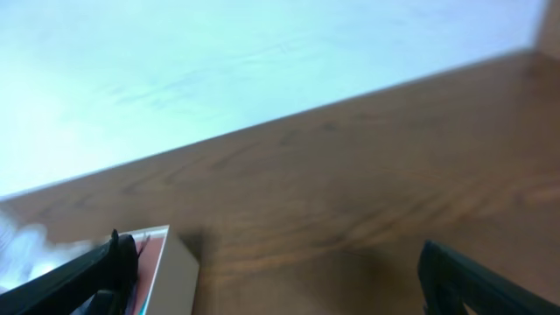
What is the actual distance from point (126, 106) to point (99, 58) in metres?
0.101

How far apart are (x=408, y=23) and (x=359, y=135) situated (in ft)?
0.753

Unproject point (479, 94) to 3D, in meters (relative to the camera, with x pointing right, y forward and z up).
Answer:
(0.374, 0.522, 0.115)

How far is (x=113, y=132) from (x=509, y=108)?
29.87 inches

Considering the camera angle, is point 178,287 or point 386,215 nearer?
point 178,287

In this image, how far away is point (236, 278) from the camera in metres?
0.369

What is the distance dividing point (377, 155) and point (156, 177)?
435 millimetres

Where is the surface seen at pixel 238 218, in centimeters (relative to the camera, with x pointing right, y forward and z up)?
(-6.1, 44.6, -9.7)

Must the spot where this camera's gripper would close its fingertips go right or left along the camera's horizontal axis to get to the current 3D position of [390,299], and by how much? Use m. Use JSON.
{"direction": "right", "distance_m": 0.122}

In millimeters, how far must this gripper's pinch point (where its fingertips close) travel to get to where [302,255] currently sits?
294

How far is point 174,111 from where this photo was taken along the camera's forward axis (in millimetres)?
592

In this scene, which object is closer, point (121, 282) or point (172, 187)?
point (121, 282)

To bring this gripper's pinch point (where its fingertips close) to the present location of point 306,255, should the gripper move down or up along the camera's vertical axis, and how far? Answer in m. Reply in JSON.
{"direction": "down", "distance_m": 0.094}

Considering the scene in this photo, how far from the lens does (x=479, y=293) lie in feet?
0.222

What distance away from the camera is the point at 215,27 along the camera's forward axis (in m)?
0.499

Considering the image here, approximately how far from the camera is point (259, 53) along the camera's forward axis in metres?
0.536

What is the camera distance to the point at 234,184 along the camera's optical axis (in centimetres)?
50.9

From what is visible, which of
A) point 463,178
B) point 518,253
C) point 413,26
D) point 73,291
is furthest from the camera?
point 413,26

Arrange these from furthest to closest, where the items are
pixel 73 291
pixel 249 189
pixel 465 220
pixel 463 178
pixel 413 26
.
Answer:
pixel 413 26 > pixel 249 189 > pixel 463 178 > pixel 465 220 > pixel 73 291

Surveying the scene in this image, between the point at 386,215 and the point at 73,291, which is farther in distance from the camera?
the point at 386,215

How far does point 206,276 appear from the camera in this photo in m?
0.382

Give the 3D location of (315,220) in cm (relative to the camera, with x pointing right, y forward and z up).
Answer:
(5.4, 40.6, -9.3)

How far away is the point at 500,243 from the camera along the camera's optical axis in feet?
1.040

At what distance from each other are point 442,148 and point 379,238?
0.195 meters

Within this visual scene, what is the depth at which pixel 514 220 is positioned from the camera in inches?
13.13

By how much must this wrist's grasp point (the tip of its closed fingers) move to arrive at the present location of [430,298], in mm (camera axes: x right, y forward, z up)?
(48, -6, -10)

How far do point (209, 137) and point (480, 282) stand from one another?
61.3 centimetres
